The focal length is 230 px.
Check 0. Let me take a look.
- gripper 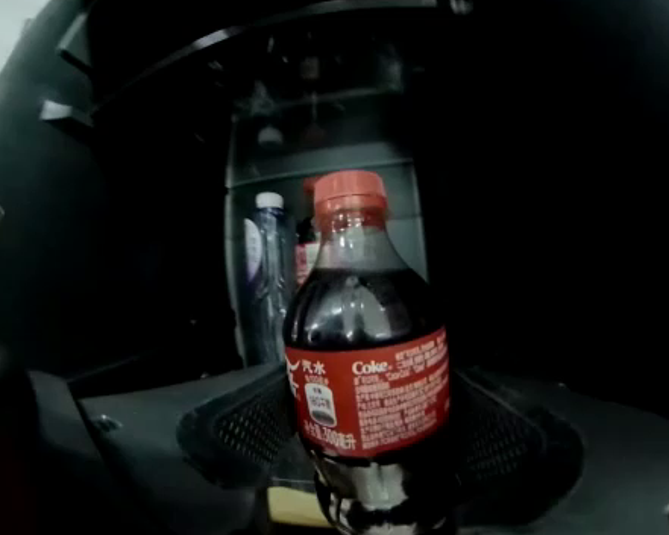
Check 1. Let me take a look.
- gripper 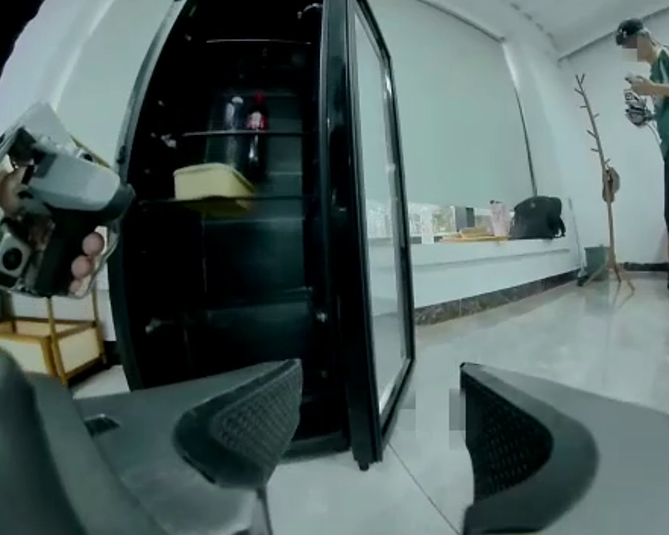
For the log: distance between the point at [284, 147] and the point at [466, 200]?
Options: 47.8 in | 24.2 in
47.8 in
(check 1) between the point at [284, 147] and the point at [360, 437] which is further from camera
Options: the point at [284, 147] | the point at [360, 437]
the point at [284, 147]
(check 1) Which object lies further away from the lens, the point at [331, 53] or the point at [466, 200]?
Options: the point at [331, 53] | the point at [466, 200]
the point at [466, 200]
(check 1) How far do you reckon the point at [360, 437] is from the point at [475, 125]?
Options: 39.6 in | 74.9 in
74.9 in
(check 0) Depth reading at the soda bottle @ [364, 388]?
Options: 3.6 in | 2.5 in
2.5 in
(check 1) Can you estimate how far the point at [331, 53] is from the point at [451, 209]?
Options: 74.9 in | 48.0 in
48.0 in
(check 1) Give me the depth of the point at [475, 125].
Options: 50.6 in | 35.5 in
50.6 in
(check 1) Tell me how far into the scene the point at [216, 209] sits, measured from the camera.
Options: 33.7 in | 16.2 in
16.2 in
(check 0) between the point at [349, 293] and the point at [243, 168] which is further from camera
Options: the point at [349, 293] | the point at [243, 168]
the point at [243, 168]
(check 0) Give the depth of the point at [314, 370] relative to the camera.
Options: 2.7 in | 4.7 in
2.7 in
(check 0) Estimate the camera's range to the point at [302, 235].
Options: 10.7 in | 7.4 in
10.7 in
